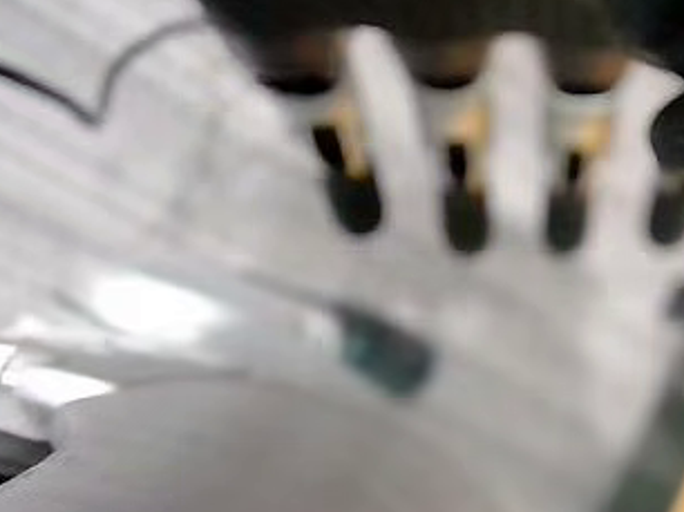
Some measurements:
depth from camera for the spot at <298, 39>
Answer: Approximately 0.107 metres.
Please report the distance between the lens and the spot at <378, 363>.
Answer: Approximately 0.569 metres.
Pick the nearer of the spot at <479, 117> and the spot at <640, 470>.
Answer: The spot at <479, 117>.
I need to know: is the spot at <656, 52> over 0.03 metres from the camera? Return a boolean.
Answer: True
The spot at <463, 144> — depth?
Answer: Approximately 0.154 metres.
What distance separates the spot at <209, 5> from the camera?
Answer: Approximately 0.104 metres.
